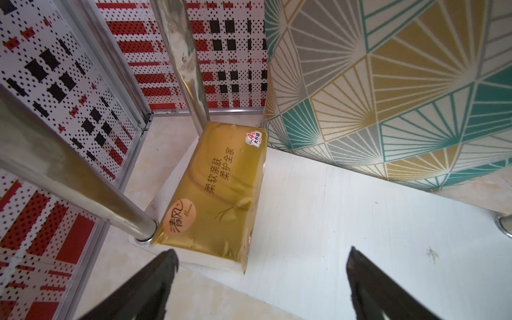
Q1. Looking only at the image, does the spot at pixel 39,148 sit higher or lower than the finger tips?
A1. Higher

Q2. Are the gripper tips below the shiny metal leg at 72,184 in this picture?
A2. Yes

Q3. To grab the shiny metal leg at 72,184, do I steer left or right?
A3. left

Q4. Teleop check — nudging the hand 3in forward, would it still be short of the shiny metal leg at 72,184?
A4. No

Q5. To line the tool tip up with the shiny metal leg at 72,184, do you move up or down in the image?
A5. up

